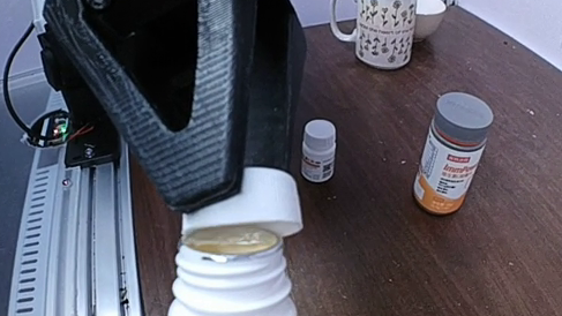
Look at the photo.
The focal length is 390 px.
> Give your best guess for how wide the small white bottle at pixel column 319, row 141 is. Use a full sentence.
Side to side, the width of the small white bottle at pixel column 319, row 141 is about 3.1 centimeters.
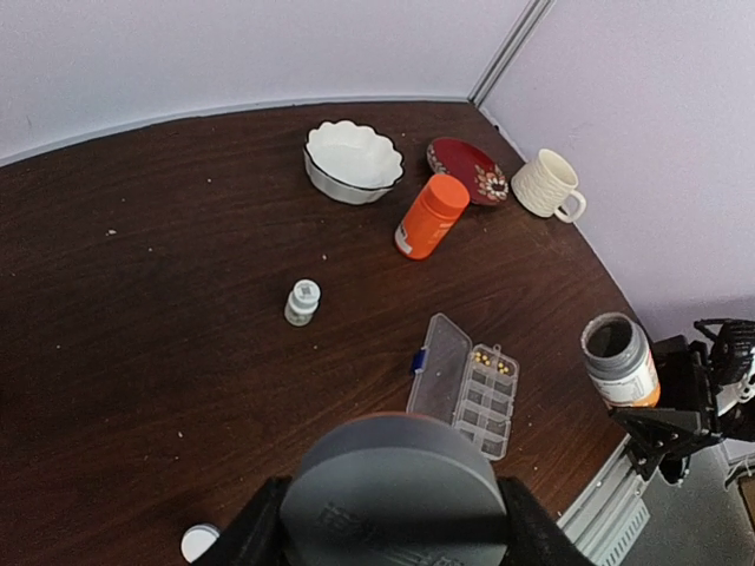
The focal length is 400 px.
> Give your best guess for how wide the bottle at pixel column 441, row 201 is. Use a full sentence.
Side to side, the width of the bottle at pixel column 441, row 201 is about 5.0 centimeters.
